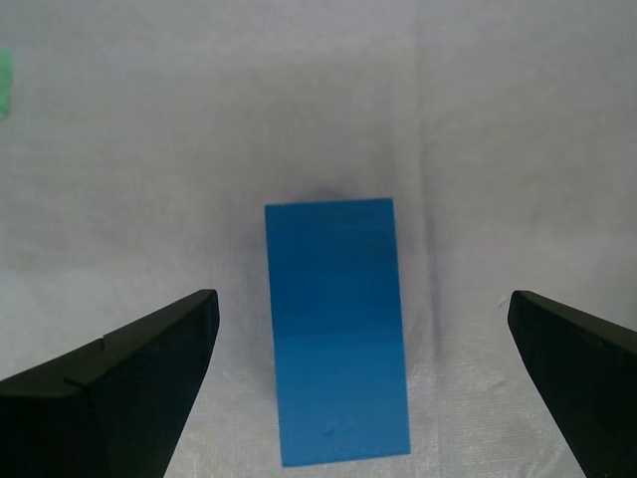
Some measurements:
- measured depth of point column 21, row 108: 151 mm
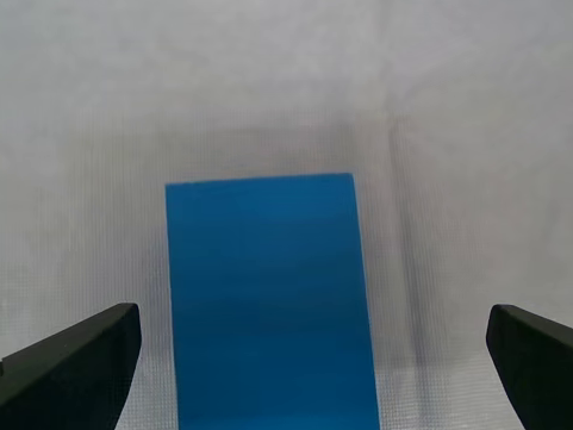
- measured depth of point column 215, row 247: 95 mm
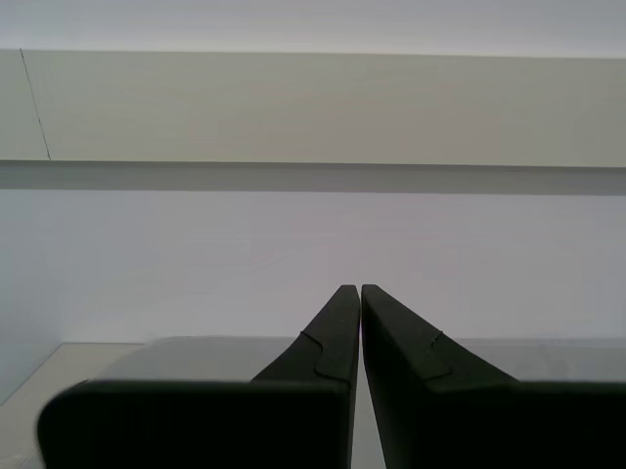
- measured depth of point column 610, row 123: 428 mm
